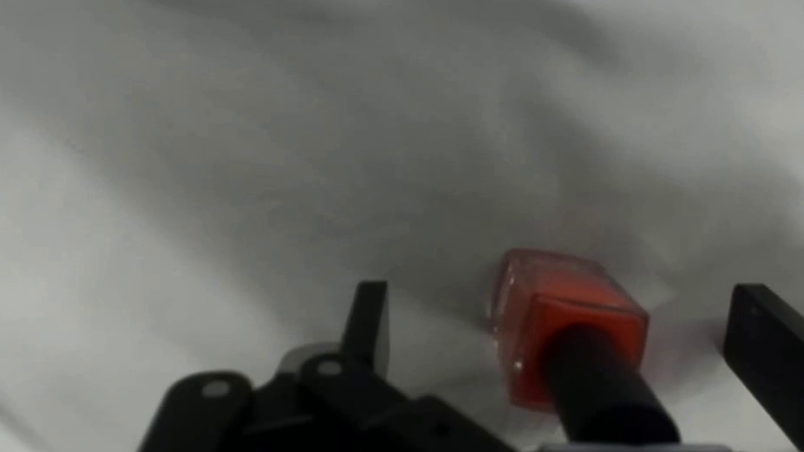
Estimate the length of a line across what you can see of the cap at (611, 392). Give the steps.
True span ≈ 1.8 cm
Edge pixels: (563, 427), (639, 374)
Apparent span = √((639 - 563)² + (427 - 374)²) = 93 px
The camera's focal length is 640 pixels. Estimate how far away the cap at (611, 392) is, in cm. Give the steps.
Depth = focal length × true span / apparent span = 640 × 1.8 / 93 = 12.4 cm
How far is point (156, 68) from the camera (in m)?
0.165
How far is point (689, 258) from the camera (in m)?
0.175
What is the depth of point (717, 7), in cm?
16.1
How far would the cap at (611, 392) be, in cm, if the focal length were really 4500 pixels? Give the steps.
Depth = focal length × true span / apparent span = 4500 × 1.8 / 93 = 87.1 cm
